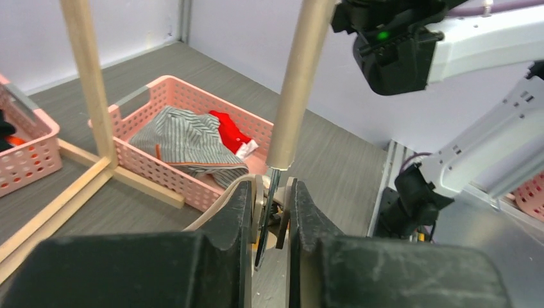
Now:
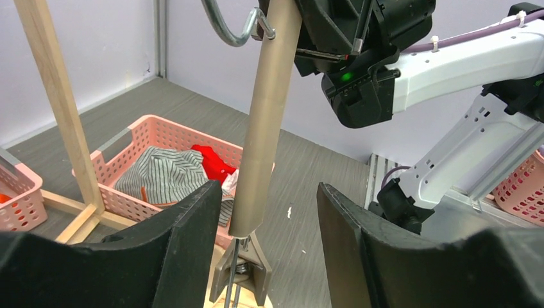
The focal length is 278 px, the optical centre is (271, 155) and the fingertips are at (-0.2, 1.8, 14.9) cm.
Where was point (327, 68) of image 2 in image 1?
[363, 24]
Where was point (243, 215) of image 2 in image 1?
[282, 149]
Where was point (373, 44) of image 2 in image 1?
[416, 3]
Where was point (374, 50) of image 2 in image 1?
[416, 10]
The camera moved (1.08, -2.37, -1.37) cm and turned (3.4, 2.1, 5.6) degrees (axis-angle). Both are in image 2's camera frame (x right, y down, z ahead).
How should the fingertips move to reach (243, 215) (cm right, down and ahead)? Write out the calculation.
In image 1: (282, 149)
Lens distortion: small
With the camera's turn undone = (282, 149) rotated by (-3.4, -2.1, -5.6) degrees = (272, 165)
Disparity in y = 165 - 215 = -50 px
Pixels from centre = 165 - 155 = 10 px
Depth = (focal length * move down - pixels from centre * move ahead) / disparity = (278 * (-2.37) - 10 * (-1.37)) / (-50) = (-658.86 - (-13.7)) / (-50) = -645.16 / (-50) = 12.9 cm
Right of the camera = (x - centre x) * depth / focal length = (243 - 271) * 12.9 / 278 = -1.3 cm
Down from the camera = (y - centre y) * depth / focal length = (215 - 155) * 12.9 / 278 = 2.8 cm
From the fingertips = (right, down, depth) - fingertips = (-1.3, 2.8, 12.9) - (-0.2, 1.8, 14.9) = (-1.1, 1.0, -2.0) cm
Would the fingertips close on that exact spot? yes
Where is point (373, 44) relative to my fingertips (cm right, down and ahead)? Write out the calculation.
In image 1: (416, 3)
Lens distortion: small
With the camera's turn undone = (416, 3) rotated by (-3.4, -2.1, -5.6) degrees = (385, 14)
Disparity in y = 14 - 44 = -30 px
Pixels from centre = 14 - 155 = -141 px
Depth = (focal length * move down - pixels from centre * move ahead) / disparity = (278 * (-2.37) - (-141) * (-1.37)) / (-30) = (-658.86 - 193.17) / (-30) = -852.03 / (-30) = 28.4 cm
Right of the camera = (x - centre x) * depth / focal length = (373 - 271) * 28.4 / 278 = 10.4 cm
Down from the camera = (y - centre y) * depth / focal length = (44 - 155) * 28.4 / 278 = -11.3 cm
From the fingertips = (right, down, depth) - fingertips = (10.4, -11.3, 28.4) - (-0.2, 1.8, 14.9) = (10.6, -13.1, 13.5) cm
Would the fingertips close on that exact spot? no
